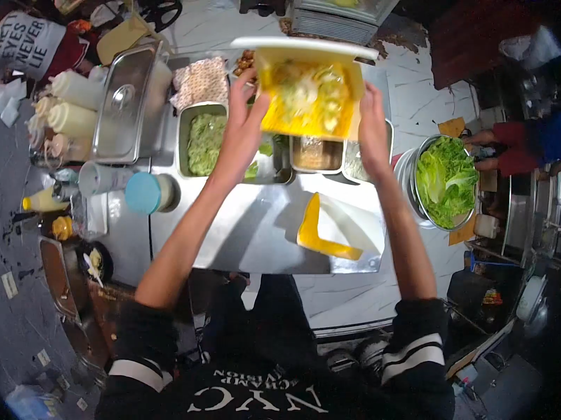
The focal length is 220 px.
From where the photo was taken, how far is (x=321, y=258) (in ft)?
2.022

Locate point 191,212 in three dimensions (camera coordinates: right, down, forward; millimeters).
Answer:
(-114, 4, 259)

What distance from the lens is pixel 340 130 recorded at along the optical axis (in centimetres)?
33.9

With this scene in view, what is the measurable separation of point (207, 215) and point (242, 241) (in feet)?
1.031

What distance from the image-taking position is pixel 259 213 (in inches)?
22.15

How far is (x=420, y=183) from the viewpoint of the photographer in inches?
19.93

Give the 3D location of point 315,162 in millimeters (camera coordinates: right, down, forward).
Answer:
(93, -125, 553)

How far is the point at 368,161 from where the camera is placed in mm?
293

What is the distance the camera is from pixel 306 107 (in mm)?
311

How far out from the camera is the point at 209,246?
58.4 cm

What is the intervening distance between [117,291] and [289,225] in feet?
2.059

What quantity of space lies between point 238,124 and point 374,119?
19.9 cm

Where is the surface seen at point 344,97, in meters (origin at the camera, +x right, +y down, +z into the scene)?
(0.109, -0.186, 0.314)

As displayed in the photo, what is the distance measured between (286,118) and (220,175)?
14.6 cm

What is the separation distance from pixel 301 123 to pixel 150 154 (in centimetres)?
44.4

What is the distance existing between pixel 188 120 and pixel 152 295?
420 mm

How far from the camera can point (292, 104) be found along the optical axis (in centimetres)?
30.7

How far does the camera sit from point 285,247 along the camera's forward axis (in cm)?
58.2

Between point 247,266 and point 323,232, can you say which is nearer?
point 323,232
